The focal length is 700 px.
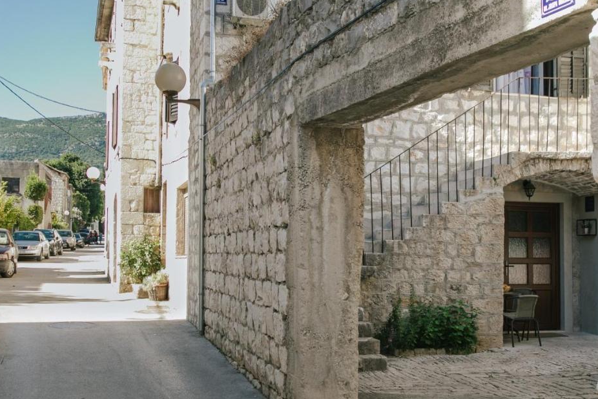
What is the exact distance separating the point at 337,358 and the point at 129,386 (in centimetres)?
234

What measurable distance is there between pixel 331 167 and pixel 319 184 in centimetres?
17

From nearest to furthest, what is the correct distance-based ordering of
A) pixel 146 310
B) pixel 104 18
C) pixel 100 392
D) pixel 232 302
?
pixel 100 392 < pixel 232 302 < pixel 146 310 < pixel 104 18

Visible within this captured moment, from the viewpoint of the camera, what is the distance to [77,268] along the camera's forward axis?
26.3 metres

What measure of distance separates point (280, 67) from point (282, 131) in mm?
593

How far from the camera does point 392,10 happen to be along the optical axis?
4.34 meters

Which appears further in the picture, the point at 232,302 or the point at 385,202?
the point at 385,202

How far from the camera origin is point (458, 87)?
4264 mm

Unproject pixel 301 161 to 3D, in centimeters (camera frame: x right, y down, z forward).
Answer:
(2, -29, 546)

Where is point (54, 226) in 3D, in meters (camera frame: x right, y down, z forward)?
(-19.88, 2.22, 57.02)

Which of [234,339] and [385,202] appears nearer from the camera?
[234,339]

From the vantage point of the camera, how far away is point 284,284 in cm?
563

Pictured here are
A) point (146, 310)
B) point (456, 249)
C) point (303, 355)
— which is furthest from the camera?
point (146, 310)

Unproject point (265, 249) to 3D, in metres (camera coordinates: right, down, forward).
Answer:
(-0.30, 0.45, 6.27)

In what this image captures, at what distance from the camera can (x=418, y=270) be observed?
898cm

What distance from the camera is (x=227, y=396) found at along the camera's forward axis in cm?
629

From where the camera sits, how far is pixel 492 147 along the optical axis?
10219 millimetres

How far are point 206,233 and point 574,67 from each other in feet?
21.0

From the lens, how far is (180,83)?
32.3 ft

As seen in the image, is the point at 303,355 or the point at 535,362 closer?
the point at 303,355

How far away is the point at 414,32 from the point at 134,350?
5.80m

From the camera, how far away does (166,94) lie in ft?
32.6

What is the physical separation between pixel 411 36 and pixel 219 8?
6441mm
